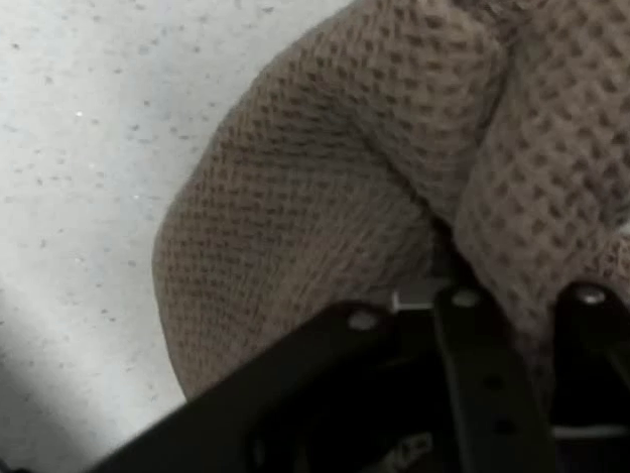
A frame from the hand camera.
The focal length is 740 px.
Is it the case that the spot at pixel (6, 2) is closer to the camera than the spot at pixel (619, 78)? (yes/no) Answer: No.
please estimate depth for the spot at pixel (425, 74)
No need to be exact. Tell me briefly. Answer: That's 127 millimetres.
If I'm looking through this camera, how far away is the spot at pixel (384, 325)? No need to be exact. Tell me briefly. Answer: That's 118 millimetres.
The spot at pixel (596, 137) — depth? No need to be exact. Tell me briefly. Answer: Looks like 115 millimetres.
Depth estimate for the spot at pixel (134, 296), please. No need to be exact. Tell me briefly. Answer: Roughly 303 millimetres from the viewpoint.
